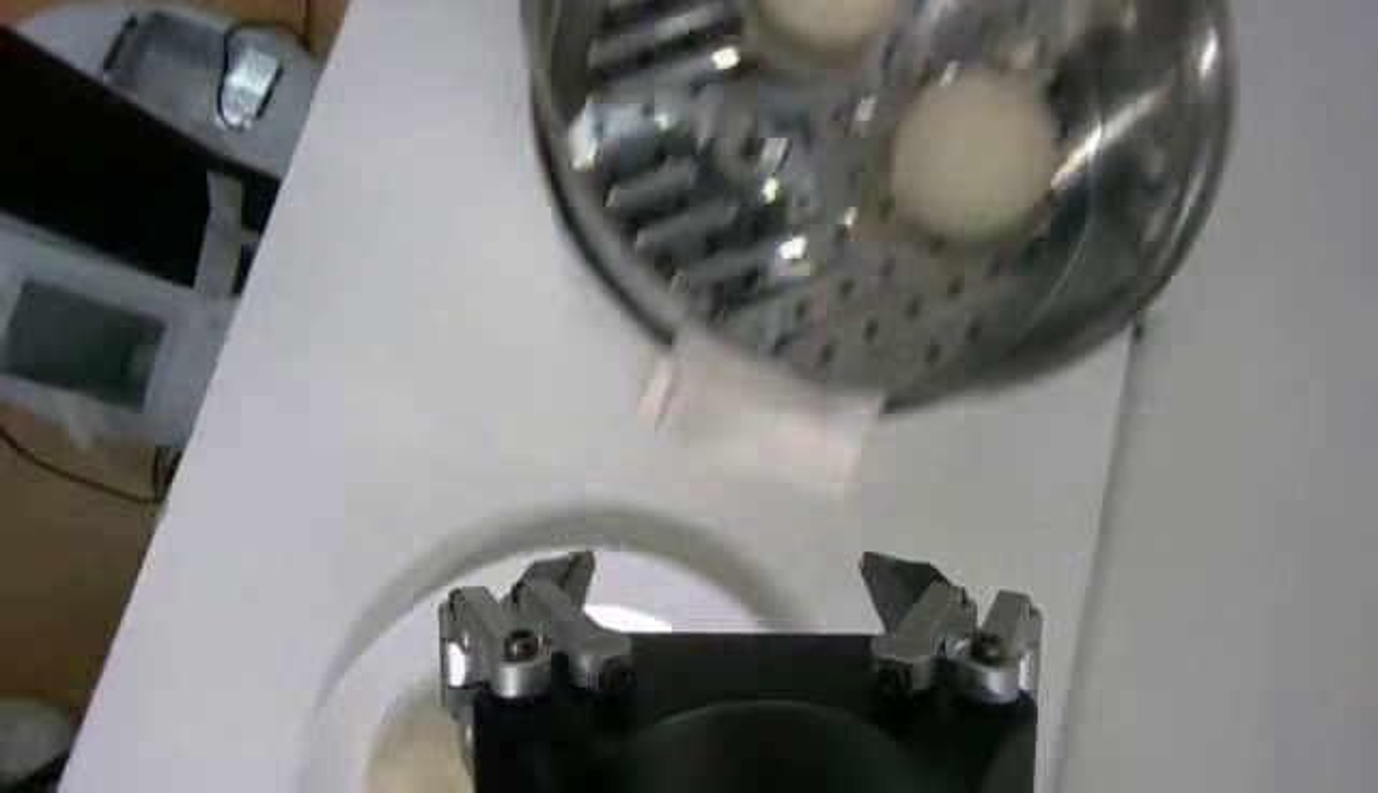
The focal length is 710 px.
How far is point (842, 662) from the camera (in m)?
0.15
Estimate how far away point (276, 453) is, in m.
0.42
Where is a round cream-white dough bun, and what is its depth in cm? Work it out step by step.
Position in the image: (974, 169)
Opposite edges: (899, 129), (1051, 184)
Span in pixels = √((1051 − 899)² + (184 − 129)²) = 162 px
Real span ≈ 7.3 cm
Depth = focal length × real span / span in pixels = 710 × 7.3 / 162 = 32.0 cm
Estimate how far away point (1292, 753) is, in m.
0.35
